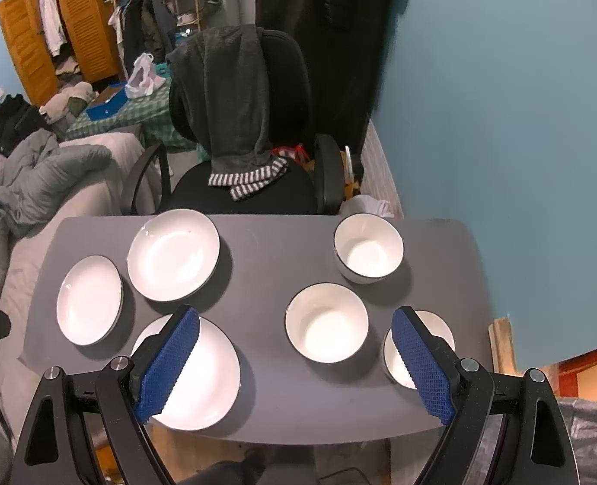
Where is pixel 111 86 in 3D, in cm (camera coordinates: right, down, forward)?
(-126.3, -104.4, 121.8)

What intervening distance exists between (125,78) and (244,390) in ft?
7.542

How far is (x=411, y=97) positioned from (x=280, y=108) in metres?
0.388

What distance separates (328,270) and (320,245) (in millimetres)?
48

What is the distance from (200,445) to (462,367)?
101.4 cm

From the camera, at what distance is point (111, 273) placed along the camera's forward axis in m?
0.361

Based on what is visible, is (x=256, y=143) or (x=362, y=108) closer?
(x=256, y=143)

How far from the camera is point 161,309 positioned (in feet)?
1.189

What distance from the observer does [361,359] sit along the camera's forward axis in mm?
334

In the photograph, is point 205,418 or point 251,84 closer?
point 205,418

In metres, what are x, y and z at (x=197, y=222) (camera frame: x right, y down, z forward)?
(-0.168, -0.032, 0.418)

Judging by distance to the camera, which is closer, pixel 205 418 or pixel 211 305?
pixel 205 418

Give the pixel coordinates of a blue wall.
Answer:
[524,132]

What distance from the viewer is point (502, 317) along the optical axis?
1.064ft

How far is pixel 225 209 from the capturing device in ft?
2.351

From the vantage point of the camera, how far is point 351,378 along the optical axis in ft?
1.053

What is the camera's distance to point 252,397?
31.0cm

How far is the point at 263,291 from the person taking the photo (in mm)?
397
